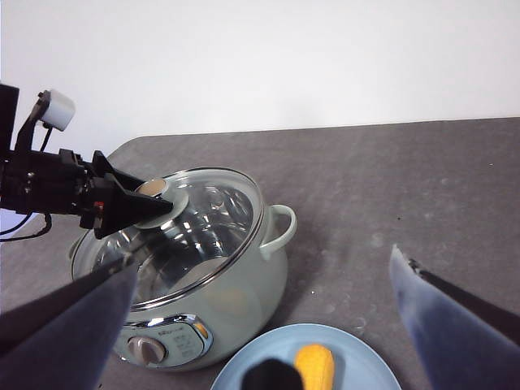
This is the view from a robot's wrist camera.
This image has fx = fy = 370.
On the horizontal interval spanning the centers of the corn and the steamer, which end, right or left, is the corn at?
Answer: Right.
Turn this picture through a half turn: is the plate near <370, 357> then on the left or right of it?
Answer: Left.
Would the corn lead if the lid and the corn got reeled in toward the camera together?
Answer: Yes.
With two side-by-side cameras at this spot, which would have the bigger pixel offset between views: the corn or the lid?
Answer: The corn.
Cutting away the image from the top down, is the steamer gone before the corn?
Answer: Yes.
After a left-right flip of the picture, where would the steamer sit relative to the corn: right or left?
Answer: Right.
